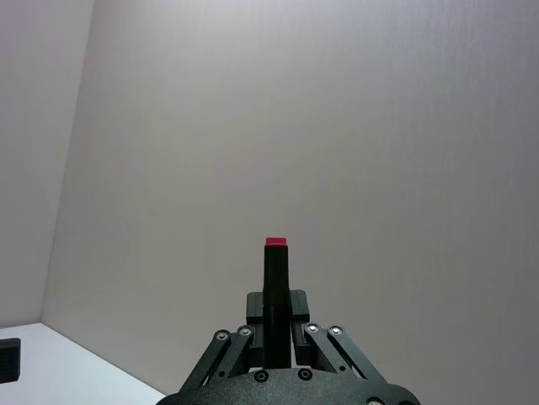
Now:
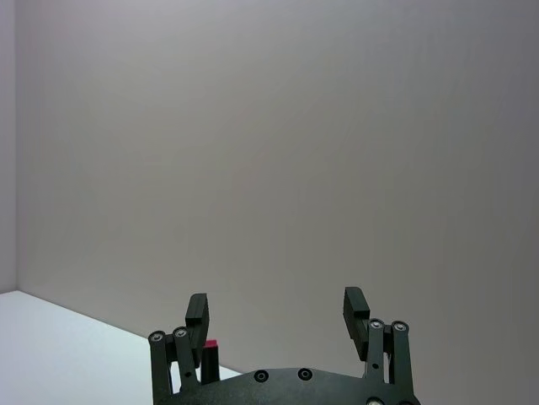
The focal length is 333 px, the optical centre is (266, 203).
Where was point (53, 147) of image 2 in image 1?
[94, 181]
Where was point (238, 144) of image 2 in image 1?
[279, 195]
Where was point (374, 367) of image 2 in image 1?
on the gripper
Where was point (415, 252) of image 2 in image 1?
[475, 334]
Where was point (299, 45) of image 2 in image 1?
[351, 101]
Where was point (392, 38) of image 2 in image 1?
[452, 100]
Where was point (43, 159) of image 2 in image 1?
[83, 191]
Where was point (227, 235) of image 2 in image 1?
[259, 290]
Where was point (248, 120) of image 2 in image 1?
[291, 171]
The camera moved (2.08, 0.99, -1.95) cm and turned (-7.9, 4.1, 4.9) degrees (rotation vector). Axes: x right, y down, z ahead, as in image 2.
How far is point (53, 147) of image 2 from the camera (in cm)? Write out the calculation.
Match in image 1: (94, 181)
Lens distortion: small
With the camera's turn undone = (94, 181) rotated by (7.9, -4.1, -4.9) degrees = (56, 149)
Parallax in x = 56 - 53 = 3 px, too small to triangulate
Depth ≈ 66.6 cm
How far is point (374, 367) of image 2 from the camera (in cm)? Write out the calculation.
Match in image 1: it moves with the camera, so can't triangulate
Depth ≈ 12.5 cm
